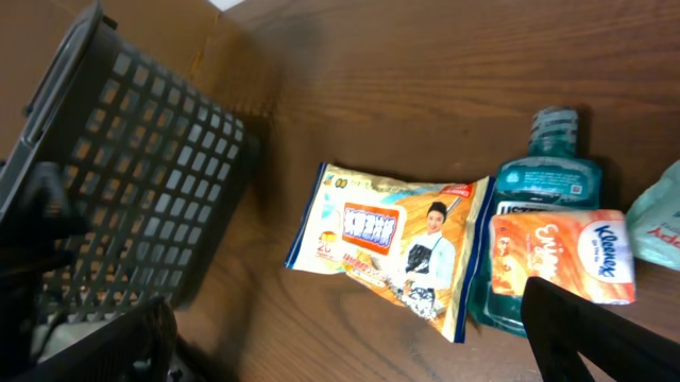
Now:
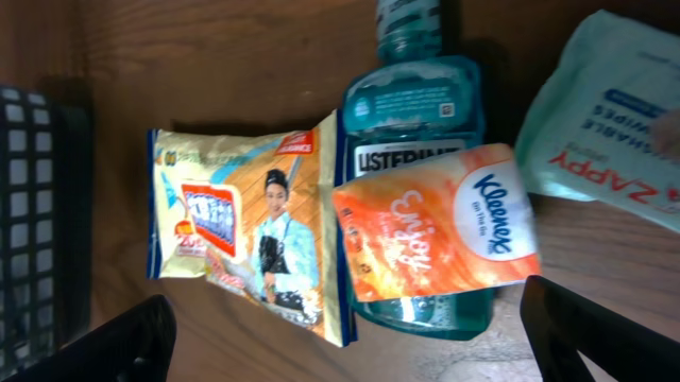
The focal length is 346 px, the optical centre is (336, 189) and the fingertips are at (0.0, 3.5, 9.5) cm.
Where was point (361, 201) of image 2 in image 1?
[515, 224]
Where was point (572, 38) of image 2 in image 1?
[670, 167]
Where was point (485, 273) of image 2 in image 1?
[593, 288]
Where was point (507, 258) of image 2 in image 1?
[611, 281]
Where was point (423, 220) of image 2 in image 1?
[556, 242]
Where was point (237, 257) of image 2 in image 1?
[389, 256]
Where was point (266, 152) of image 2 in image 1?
[432, 191]
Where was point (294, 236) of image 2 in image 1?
[441, 249]
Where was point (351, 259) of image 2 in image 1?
[495, 261]
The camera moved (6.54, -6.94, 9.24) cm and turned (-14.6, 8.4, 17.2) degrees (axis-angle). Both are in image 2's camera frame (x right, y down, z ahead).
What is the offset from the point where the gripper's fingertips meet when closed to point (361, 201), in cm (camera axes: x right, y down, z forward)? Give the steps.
Match in image 1: (515, 224)
Lens distortion: small
With the camera's turn undone = (515, 224) rotated by (14.6, -8.4, -17.2) degrees = (448, 92)
Disparity in y = 92 - 201 = -109 px
Pixels from centre = 92 - 189 = -97 px
Depth = (focal length * move down - pixels from centre * move ahead) / disparity = (346 * (-6.94) - (-97) * 9.24) / (-109) = (-2401.24 - (-896.28)) / (-109) = -1504.96 / (-109) = 13.8 cm
Right of the camera = (x - centre x) * depth / focal length = (361 - 336) * 13.8 / 346 = 1.0 cm
Down from the camera = (y - centre y) * depth / focal length = (201 - 189) * 13.8 / 346 = 0.5 cm
Offset = (right, down, depth) - fingertips = (1.0, 0.5, 13.8) - (0.0, 3.5, 9.5) = (1.0, -3.0, 4.3) cm
If I closed now, would that point be between the fingertips? no
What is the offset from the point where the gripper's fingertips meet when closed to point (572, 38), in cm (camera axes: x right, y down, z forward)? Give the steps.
Match in image 1: (670, 167)
Lens distortion: small
With the camera's turn undone = (670, 167) rotated by (14.6, -8.4, -17.2) degrees = (574, -5)
Disparity in y = -5 - 38 = -43 px
Pixels from centre = -5 - 189 = -194 px
Depth = (focal length * move down - pixels from centre * move ahead) / disparity = (346 * (-6.94) - (-194) * 9.24) / (-43) = (-2401.24 - (-1792.56)) / (-43) = -608.68 / (-43) = 14.2 cm
Right of the camera: about 9.8 cm
Down from the camera: about -6.3 cm
Offset = (right, down, depth) - fingertips = (9.8, -6.3, 14.2) - (0.0, 3.5, 9.5) = (9.8, -9.8, 4.7) cm
If I closed now, would that point be between the fingertips? no
